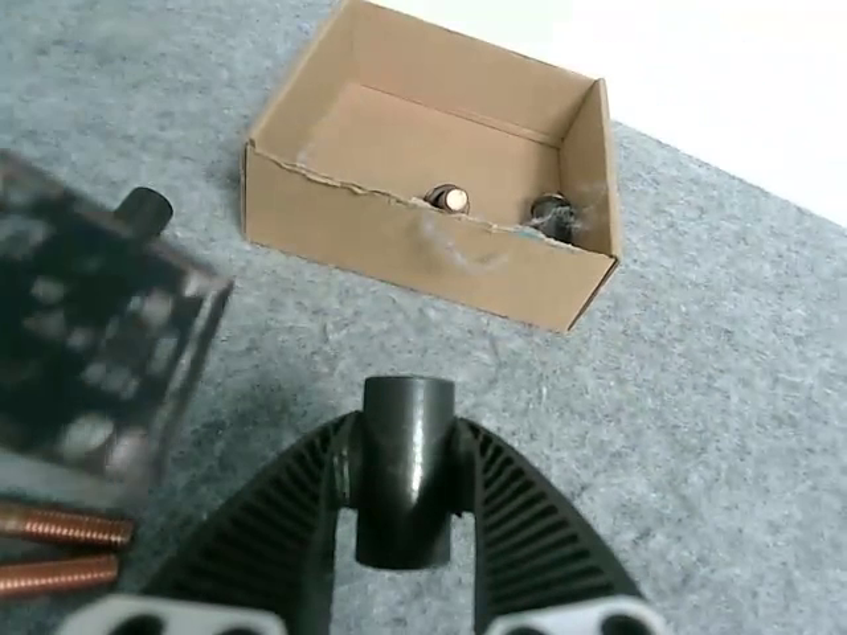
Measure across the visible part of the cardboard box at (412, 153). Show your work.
True size ~ 14.9 cm
Opposite edges: (264, 107), (617, 217)
Apparent size = sqrt((617 - 264)**2 + (217 - 107)**2) = 370 px
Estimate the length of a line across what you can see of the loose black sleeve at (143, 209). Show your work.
True size ~ 1.8 cm
Opposite edges: (126, 197), (165, 226)
Apparent size = sqrt((165 - 126)**2 + (226 - 197)**2) = 49 px
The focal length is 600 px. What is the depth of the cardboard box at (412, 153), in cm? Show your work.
Distance = focal length * true size / apparent size = 600 * 14.9 / 370 = 24.2 cm
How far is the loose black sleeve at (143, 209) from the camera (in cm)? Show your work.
Distance = focal length * true size / apparent size = 600 * 1.8 / 49 = 22.0 cm
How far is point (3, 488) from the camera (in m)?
0.172
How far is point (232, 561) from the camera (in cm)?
8.3
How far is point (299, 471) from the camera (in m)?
0.104
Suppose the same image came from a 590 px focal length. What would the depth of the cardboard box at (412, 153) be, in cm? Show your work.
Distance = focal length * true size / apparent size = 590 * 14.9 / 370 = 23.8 cm
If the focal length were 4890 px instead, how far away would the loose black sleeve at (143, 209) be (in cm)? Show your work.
Distance = focal length * true size / apparent size = 4890 * 1.8 / 49 = 179.6 cm
